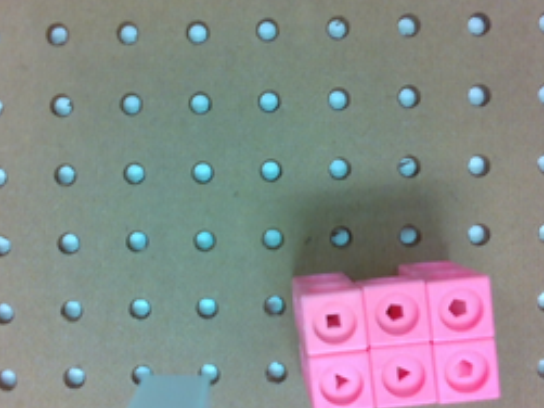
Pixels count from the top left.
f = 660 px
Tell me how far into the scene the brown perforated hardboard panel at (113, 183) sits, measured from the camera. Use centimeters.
24.2 cm

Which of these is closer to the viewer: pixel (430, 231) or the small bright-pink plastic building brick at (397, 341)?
The small bright-pink plastic building brick at (397, 341)

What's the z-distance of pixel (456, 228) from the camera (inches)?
9.8 in

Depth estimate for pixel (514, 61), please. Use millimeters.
246 mm

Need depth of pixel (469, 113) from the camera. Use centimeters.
24.6 cm

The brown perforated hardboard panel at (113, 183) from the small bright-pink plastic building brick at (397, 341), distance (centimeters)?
11.5 cm

